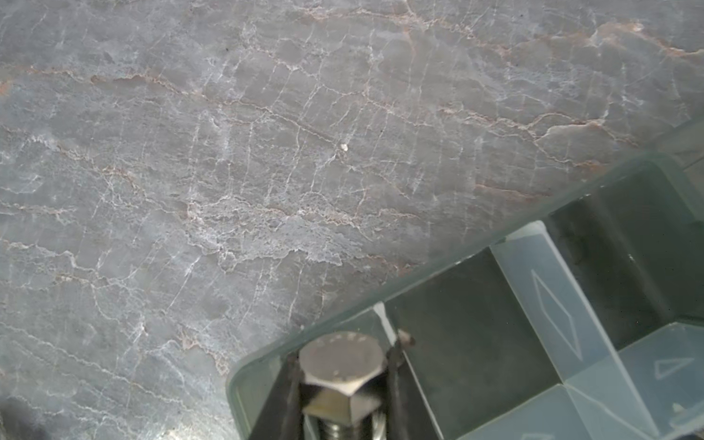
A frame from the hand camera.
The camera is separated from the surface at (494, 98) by 19.1 cm.
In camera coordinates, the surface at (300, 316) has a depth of 17.6 cm.
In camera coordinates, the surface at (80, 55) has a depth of 20.7 cm.
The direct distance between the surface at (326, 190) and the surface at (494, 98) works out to 11.3 cm.
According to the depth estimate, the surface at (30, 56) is 20.9 cm from the camera.
